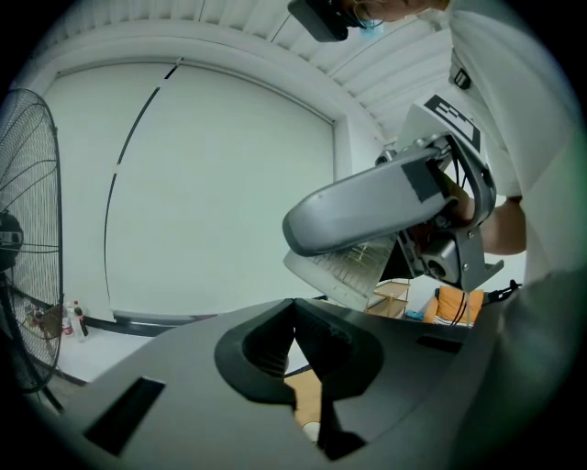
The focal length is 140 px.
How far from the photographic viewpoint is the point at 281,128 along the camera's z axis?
1008 mm

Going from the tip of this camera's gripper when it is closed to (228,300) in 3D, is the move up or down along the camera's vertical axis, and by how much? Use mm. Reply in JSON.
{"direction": "down", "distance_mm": 369}

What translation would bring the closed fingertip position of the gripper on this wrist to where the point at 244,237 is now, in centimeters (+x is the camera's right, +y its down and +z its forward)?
(-31.6, -2.8, 73.7)

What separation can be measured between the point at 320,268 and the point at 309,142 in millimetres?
1393

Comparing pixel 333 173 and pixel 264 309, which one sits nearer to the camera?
pixel 264 309

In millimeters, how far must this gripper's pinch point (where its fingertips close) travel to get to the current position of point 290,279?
955

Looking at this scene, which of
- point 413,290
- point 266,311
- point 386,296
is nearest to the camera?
point 266,311

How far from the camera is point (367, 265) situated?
101mm

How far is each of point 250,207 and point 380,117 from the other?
2142 mm

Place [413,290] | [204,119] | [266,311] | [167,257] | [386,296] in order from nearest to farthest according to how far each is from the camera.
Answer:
[266,311], [167,257], [204,119], [386,296], [413,290]

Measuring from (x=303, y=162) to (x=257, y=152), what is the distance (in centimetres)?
41.1

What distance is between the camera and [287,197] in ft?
3.368

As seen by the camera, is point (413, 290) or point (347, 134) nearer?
point (347, 134)

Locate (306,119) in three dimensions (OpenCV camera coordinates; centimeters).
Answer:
(13.8, -114.6, 116.6)

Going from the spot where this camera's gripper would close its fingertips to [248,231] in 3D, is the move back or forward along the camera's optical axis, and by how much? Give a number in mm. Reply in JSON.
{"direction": "forward", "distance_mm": 751}

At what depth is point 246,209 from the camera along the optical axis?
857 mm

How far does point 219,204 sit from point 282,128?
0.829 metres

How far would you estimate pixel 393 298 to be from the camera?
1218 mm

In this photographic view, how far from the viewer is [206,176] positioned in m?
0.724

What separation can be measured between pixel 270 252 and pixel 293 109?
1.349 metres

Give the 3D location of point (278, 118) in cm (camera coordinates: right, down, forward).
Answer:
(-12.7, -98.7, 99.2)

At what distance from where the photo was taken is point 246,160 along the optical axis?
2.812 feet

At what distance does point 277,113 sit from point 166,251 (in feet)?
4.401

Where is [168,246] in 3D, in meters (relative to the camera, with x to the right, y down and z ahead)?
(-0.685, 0.073, 0.607)

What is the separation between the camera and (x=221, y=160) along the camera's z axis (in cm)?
76.9

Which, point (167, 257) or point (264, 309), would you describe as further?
point (167, 257)

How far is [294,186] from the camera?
106.3cm
